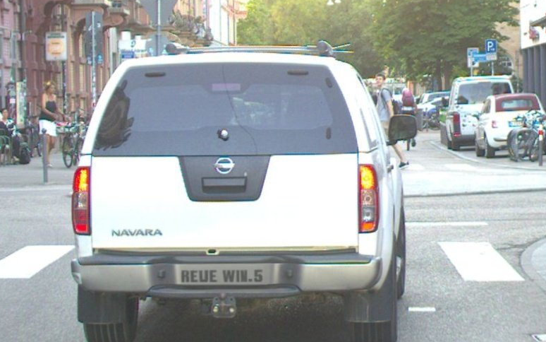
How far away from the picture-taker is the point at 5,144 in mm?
53135

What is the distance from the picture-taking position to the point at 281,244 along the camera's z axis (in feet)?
43.7

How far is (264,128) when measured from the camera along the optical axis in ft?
43.5

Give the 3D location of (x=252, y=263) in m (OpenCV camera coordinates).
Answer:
(-0.12, 0.51, 13.34)

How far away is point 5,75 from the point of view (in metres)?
53.7

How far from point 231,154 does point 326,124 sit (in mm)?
1510

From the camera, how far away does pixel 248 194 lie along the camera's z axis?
1326cm

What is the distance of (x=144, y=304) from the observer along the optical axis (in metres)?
14.2

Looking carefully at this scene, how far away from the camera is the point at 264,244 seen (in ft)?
43.7

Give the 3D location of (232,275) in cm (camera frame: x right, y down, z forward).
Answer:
(-22, 57, 1329)

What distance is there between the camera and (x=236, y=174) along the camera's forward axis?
1327 cm

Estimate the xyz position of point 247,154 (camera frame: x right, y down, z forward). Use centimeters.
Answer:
(-14, -9, 1330)

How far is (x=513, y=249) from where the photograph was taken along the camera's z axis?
882 inches
